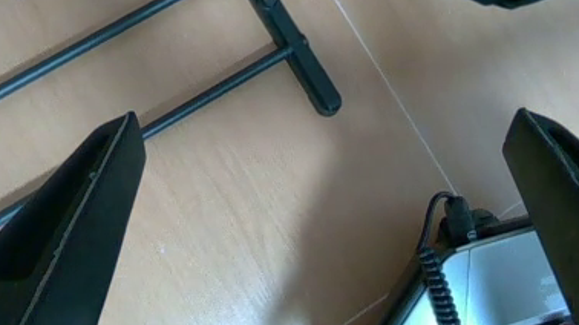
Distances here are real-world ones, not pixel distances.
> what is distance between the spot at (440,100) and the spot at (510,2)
25.0 cm.
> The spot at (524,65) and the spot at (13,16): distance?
83.2 cm.
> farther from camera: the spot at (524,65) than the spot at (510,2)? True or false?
True.
